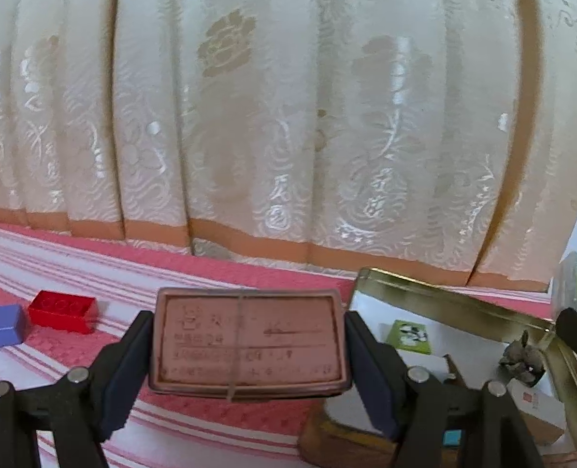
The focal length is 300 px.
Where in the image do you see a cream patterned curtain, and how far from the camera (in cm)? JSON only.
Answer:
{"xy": [257, 101], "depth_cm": 29.5}

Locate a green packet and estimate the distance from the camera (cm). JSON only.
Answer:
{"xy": [409, 336], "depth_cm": 23.2}

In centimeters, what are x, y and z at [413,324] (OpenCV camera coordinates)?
(11.7, 8.2, 24.7)

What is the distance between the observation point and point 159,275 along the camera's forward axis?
1.029 feet

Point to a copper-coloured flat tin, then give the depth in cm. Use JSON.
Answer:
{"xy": [247, 341], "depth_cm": 10.0}

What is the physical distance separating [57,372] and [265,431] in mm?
165

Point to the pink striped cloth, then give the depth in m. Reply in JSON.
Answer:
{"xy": [208, 439], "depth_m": 0.152}

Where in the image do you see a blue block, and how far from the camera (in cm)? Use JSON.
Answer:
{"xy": [5, 324], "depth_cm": 15.2}

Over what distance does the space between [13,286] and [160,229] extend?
0.205 metres

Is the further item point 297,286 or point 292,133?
point 297,286

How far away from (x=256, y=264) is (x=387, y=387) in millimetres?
312

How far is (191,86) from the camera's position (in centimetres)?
31.8

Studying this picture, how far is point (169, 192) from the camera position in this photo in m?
0.324

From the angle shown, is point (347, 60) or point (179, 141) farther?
point (179, 141)

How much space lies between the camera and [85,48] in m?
0.232

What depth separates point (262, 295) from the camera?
0.112 meters

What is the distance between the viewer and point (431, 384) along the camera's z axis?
0.071 metres

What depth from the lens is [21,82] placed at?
24.4 cm

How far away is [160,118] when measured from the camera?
0.283m

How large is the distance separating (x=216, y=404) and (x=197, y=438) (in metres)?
0.032

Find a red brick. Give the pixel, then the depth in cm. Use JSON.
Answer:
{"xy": [63, 310], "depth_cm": 19.7}

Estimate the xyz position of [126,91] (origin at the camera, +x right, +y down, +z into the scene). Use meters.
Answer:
(-0.171, -0.158, 0.259)

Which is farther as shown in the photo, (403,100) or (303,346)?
(403,100)
